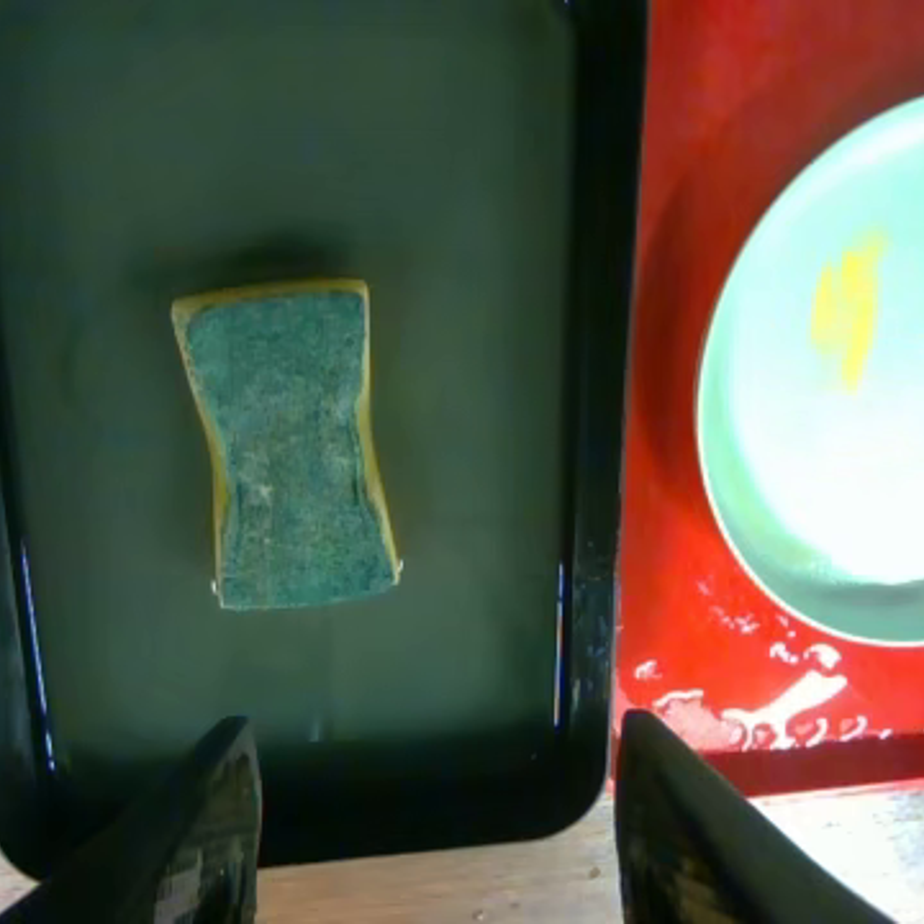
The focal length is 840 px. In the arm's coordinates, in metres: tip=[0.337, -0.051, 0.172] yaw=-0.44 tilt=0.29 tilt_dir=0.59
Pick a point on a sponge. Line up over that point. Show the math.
Sponge: at (273, 337)
Going straight down, the gripper lands at: (362, 467)
Gap right in the picture ≈ -0.024 m
Gap up in the picture ≈ 0.037 m
Picture right, in the arm's axes = (cos(yaw), sin(yaw)) = (cos(-0.44), sin(-0.44)) = (0.905, -0.426)
Picture up, in the arm's axes = (-sin(yaw), cos(yaw)) = (0.426, 0.905)
Move = gap right × picture right + gap up × picture up = -0.024 × (0.905, -0.426) + 0.037 × (0.426, 0.905) = (-0.006, 0.044) m
Goal = tip + move = (0.337, -0.051) + (-0.006, 0.044) = (0.331, -0.007) m
Length of the move = √((-0.006)² + 0.044²) = 0.044 m
Lined up to begin with (within 0.02 m)? 0.044 ≥ 0.02, so no
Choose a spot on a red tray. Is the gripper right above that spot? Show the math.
Red tray: at (809, 709)
Going straight down, the gripper lands at: (362, 467)
Gap right in the picture ≈ 0.173 m
Gap up in the picture ≈ -0.107 m
Picture right, in the arm's axes = (cos(yaw), sin(yaw)) = (cos(-0.44), sin(-0.44)) = (0.905, -0.426)
Picture up, in the arm's axes = (-sin(yaw), cos(yaw)) = (0.426, 0.905)
Move = gap right × picture right + gap up × picture up = 0.173 × (0.905, -0.426) + (-0.107) × (0.426, 0.905) = (0.111, -0.171) m
Goal = tip + move = (0.337, -0.051) + (0.111, -0.171) = (0.448, -0.222) m
Length of the move = √(0.111² + (-0.171)²) = 0.204 m
Lined up (within 0.02 m)? 0.204 ≥ 0.02, so no
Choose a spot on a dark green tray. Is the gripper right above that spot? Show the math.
Dark green tray: at (160, 150)
Going straight down, the gripper lands at: (362, 467)
Gap right in the picture ≈ -0.056 m
Gap up in the picture ≈ 0.089 m
Picture right, in the arm's axes = (cos(yaw), sin(yaw)) = (cos(-0.44), sin(-0.44)) = (0.905, -0.426)
Picture up, in the arm's axes = (-sin(yaw), cos(yaw)) = (0.426, 0.905)
Move = gap right × picture right + gap up × picture up = -0.056 × (0.905, -0.426) + 0.089 × (0.426, 0.905) = (-0.013, 0.104) m
Goal = tip + move = (0.337, -0.051) + (-0.013, 0.104) = (0.324, 0.053) m
Length of the move = √((-0.013)² + 0.104²) = 0.105 m
Lined up (within 0.02 m)? 0.105 ≥ 0.02, so no
